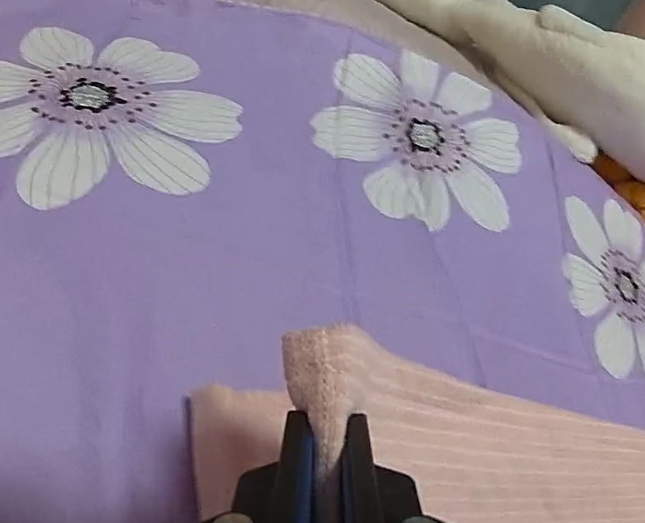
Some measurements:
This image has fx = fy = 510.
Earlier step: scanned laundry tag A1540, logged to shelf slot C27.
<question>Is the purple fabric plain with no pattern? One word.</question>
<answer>No</answer>
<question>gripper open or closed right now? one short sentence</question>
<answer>The gripper is closed on the pink cloth.</answer>
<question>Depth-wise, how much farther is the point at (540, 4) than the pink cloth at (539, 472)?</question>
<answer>97.6 cm.</answer>
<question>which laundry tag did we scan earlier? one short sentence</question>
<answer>The scanned laundry tag was A1540.</answer>
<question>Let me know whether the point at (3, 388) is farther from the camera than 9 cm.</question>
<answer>Yes.</answer>
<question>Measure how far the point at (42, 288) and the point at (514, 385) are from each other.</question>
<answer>31.5 cm.</answer>
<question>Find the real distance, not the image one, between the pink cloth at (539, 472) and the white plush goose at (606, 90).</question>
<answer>59.9 cm.</answer>
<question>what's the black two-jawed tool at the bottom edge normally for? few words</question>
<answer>Grasping and holding objects</answer>
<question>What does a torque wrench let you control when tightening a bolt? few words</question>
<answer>The tightening torque applied</answer>
